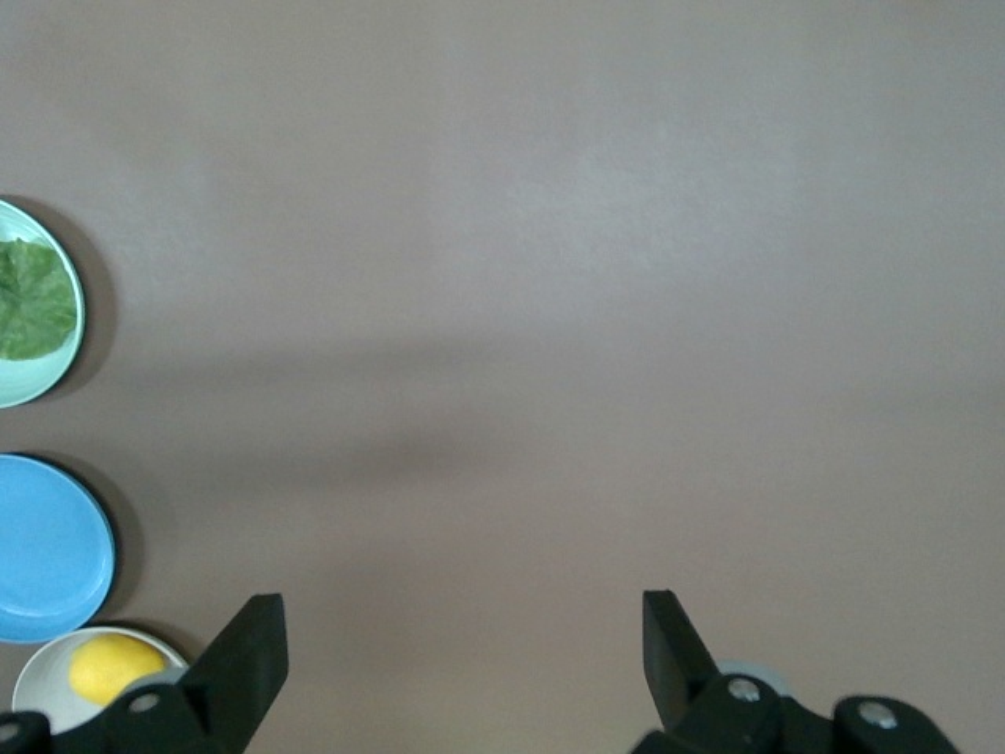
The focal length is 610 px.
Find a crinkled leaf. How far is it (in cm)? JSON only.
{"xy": [36, 289], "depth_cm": 55.7}
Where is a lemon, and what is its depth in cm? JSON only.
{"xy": [105, 663], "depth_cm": 60.1}
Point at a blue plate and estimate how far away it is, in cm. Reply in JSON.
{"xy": [57, 545], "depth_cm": 61.6}
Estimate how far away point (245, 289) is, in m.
0.568
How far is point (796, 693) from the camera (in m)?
0.631
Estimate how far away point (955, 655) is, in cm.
61.9
